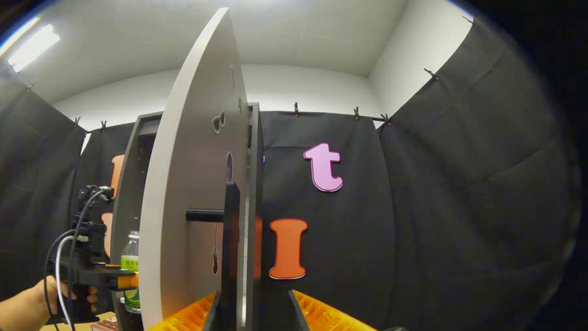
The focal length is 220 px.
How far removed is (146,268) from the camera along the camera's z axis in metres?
0.079

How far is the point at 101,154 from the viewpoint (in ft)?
2.241

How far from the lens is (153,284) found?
76 mm

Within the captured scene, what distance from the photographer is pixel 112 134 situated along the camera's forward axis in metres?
0.746

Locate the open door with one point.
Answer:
[188,218]

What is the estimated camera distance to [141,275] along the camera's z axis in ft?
0.249

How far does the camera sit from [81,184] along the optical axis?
1.905 ft
